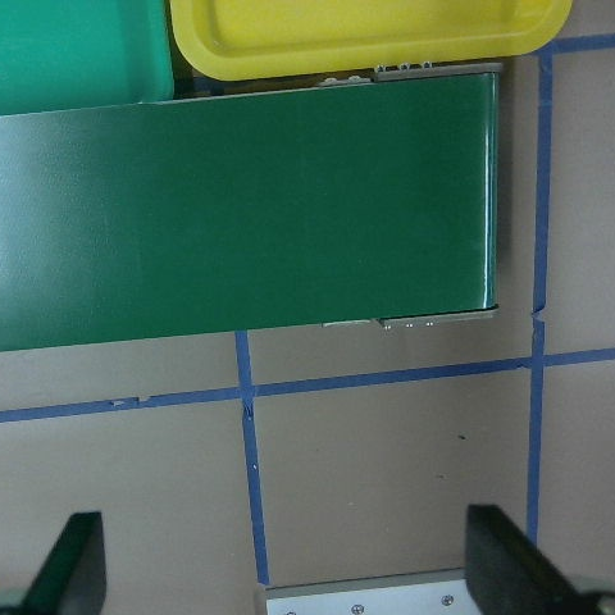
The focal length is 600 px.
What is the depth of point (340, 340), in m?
0.478
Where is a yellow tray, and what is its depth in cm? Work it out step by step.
Pixel: (232, 39)
Opposite edges: (177, 40), (549, 40)
Size in pixels = 549 - 177 = 372 px
Real size ≈ 24.7 cm
Depth = focal length × real size / size in pixels = 600 × 24.7 / 372 = 39.8 cm
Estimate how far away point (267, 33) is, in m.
0.417
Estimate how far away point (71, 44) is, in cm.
41.6
